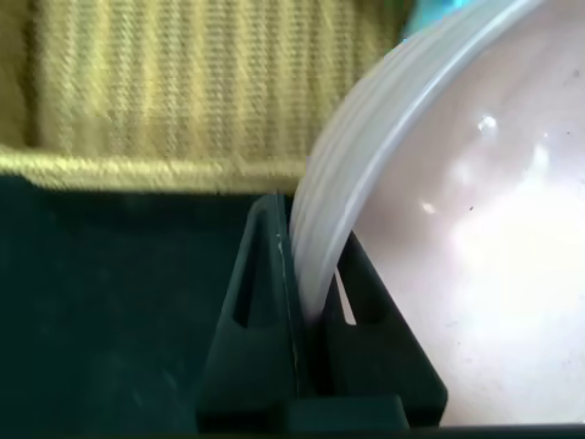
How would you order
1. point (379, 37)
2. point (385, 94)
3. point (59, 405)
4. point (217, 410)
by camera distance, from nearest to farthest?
1. point (217, 410)
2. point (385, 94)
3. point (59, 405)
4. point (379, 37)

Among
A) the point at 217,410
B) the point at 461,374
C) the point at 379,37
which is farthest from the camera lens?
the point at 379,37

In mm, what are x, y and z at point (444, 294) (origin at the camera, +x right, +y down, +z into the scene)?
(61, 30, 165)

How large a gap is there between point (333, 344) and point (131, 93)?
0.214 meters

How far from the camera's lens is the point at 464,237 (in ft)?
0.543

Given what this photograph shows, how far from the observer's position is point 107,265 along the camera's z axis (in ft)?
0.755

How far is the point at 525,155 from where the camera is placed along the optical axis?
6.13 inches

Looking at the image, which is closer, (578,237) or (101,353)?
(578,237)

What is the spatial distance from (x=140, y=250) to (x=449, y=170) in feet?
0.580

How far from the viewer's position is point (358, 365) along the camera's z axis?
75 mm

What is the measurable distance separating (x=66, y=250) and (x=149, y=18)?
0.151m

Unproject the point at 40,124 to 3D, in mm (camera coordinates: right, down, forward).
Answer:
(-151, -57, 223)

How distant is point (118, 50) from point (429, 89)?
0.221 metres

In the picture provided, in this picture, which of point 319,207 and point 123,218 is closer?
point 319,207

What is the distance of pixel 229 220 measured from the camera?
0.813 ft

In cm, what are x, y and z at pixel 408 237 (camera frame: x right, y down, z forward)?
(4.4, 0.7, 15.6)

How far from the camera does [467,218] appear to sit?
6.44 inches

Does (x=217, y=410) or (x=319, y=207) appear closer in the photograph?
(x=217, y=410)

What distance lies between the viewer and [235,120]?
247 millimetres

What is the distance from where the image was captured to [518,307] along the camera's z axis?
172mm

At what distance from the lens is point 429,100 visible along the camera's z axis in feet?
0.246

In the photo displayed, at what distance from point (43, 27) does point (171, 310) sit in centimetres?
18.9

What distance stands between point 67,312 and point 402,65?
8.90 inches
